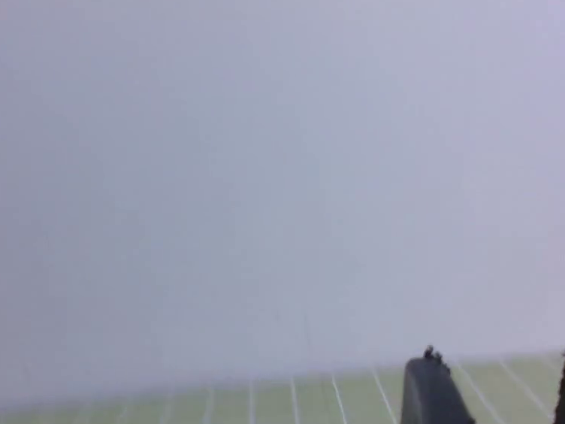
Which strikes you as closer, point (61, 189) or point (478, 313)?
point (61, 189)

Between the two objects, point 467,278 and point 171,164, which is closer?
point 171,164

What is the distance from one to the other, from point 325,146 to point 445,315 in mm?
208

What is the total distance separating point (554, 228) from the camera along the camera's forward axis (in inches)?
26.03

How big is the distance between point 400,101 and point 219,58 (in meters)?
0.165

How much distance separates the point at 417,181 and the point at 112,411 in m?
0.368

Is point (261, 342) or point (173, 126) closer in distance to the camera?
point (173, 126)

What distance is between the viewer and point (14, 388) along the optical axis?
2.172 ft

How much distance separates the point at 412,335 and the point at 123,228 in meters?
0.300

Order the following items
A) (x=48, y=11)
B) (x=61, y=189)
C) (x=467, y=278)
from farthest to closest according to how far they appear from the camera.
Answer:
(x=467, y=278) > (x=61, y=189) > (x=48, y=11)

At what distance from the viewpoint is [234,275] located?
0.650 m

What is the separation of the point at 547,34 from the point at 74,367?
53.3cm

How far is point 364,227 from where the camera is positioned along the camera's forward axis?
2.122 feet

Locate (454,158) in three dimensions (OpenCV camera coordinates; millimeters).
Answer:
(156, -48, 636)

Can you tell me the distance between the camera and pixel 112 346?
65.9cm

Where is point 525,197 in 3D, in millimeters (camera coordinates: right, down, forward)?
(224, -13, 651)

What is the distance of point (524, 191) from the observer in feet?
2.131

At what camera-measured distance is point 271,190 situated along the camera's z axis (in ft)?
2.070

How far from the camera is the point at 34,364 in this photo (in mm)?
658

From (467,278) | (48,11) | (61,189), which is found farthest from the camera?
(467,278)

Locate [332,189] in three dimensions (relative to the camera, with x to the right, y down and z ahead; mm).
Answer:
(46, -21, 635)

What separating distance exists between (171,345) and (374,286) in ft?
0.679

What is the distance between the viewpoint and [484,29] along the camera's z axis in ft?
1.994
